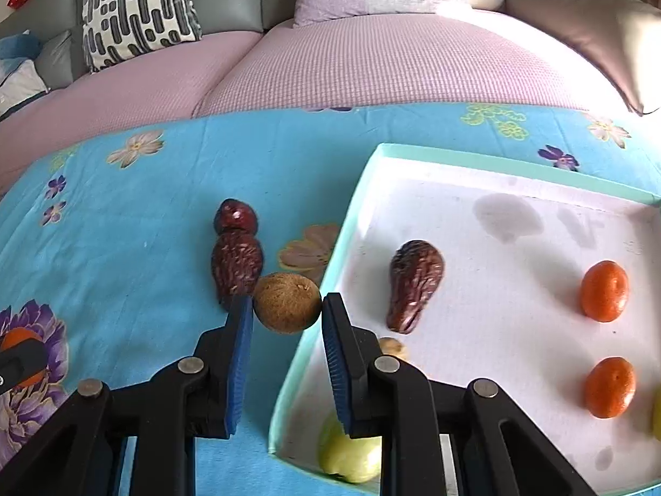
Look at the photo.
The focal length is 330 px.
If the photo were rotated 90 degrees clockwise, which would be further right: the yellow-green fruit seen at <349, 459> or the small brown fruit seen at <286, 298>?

the small brown fruit

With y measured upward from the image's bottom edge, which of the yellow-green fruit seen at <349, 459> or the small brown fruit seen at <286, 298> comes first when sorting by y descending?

the small brown fruit

